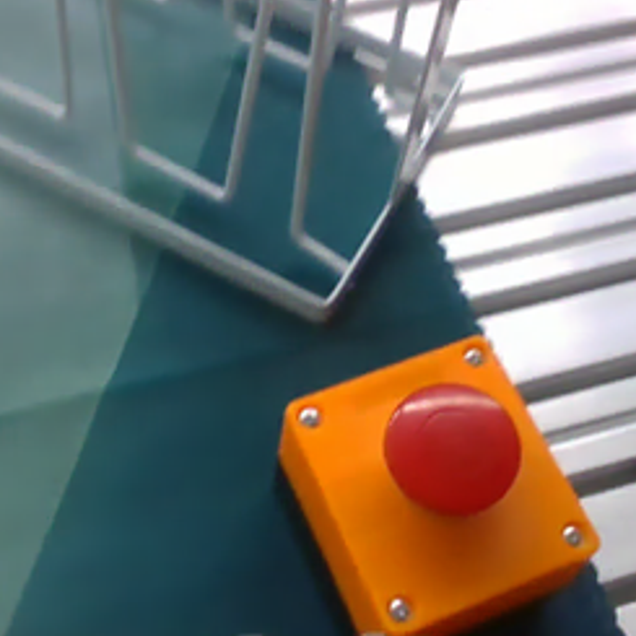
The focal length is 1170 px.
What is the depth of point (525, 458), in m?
0.357
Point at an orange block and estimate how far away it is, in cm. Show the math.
Location: (455, 536)
Edge pixels: (380, 369), (490, 615)
Size in pixels = sqrt((490 - 380)^2 + (615 - 369)^2) = 269 px
Actual size: about 8.1 cm
Depth = focal length * actual size / size in pixels = 1170 * 8.1 / 269 = 35.2 cm
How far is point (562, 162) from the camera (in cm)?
49.9
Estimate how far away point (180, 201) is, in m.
0.466
